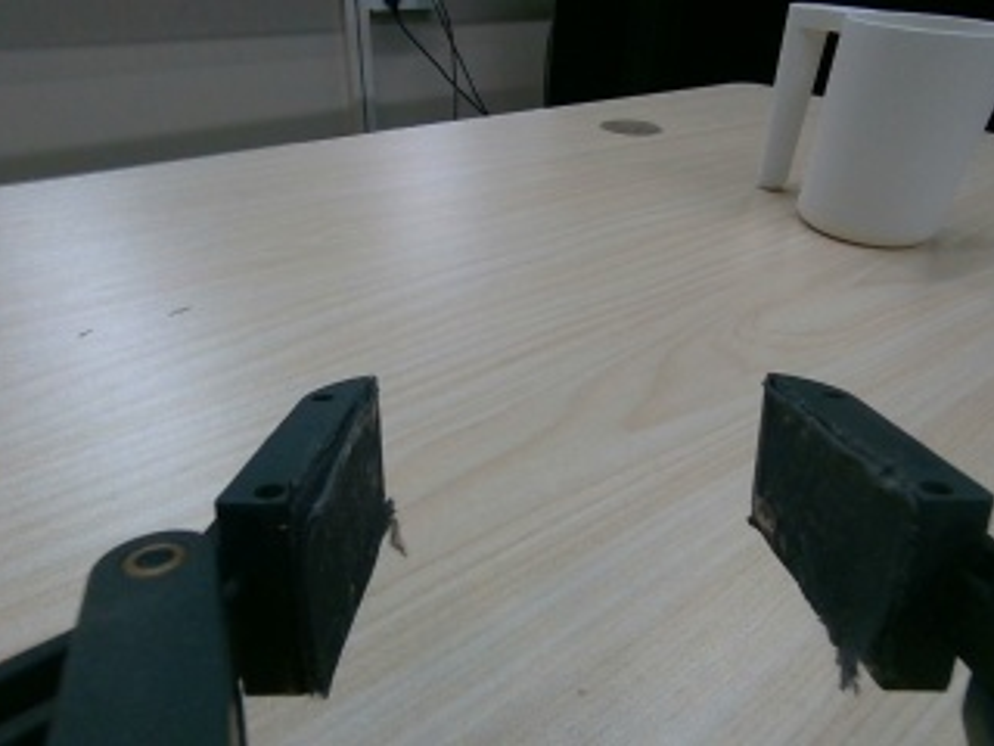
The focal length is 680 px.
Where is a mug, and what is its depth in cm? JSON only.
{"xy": [896, 128], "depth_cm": 29.8}
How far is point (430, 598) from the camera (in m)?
0.15
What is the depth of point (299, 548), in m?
0.07
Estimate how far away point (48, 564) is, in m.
0.15
